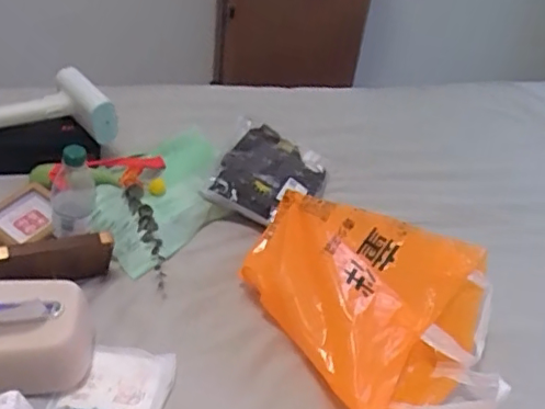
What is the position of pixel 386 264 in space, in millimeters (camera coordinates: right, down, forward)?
(164, 87, 889)

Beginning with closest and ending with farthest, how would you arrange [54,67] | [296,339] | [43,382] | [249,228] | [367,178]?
1. [43,382]
2. [296,339]
3. [249,228]
4. [367,178]
5. [54,67]

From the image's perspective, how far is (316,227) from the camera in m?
0.870

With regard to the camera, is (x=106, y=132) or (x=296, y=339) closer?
(x=296, y=339)

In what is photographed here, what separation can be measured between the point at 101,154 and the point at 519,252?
74.3cm

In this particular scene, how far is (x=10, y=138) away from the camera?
1091 mm

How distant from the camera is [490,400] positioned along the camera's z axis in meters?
0.722

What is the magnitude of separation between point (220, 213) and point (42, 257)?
0.298 m

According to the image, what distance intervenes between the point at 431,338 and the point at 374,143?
0.552m

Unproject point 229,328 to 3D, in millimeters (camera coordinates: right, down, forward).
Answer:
(-61, 176, 875)

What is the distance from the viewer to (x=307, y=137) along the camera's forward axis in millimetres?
1397

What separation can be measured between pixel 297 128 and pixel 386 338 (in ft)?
2.227

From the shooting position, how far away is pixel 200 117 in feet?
4.133

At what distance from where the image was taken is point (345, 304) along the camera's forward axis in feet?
2.762

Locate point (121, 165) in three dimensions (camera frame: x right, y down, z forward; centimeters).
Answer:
(-25.7, -6.7, 103.9)

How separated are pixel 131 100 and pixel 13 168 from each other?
0.363 m

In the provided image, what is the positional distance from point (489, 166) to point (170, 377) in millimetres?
771

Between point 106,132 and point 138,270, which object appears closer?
point 138,270

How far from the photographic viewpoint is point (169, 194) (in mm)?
1011

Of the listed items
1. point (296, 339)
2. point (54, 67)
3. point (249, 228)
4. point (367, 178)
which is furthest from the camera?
point (54, 67)

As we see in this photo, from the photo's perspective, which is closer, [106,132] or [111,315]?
[111,315]

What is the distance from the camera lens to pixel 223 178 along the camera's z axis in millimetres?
1026

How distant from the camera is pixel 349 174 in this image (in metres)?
1.173
